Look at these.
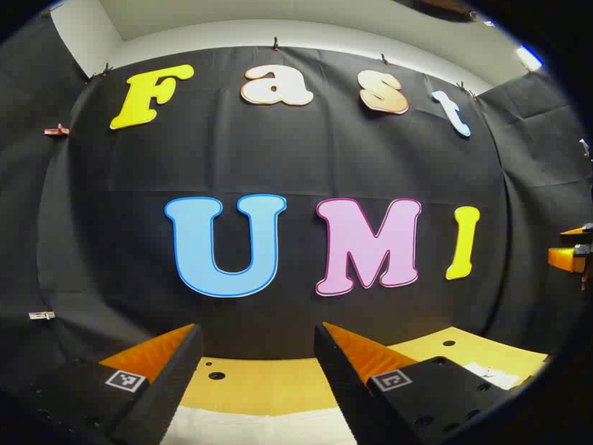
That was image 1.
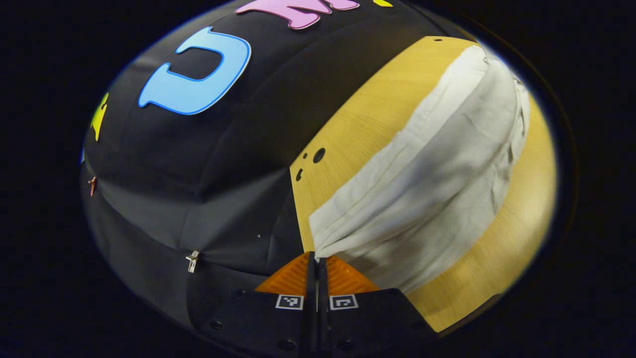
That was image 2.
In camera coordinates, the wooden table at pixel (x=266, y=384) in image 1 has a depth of 558 mm.
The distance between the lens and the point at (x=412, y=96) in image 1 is 703 mm.
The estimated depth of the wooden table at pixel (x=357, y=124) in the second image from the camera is 403 mm.
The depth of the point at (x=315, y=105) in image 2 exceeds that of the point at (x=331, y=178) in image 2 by 108 mm.
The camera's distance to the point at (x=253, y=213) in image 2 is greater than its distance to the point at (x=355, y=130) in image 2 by 222 mm.
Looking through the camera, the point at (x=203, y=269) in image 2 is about 428 mm away.
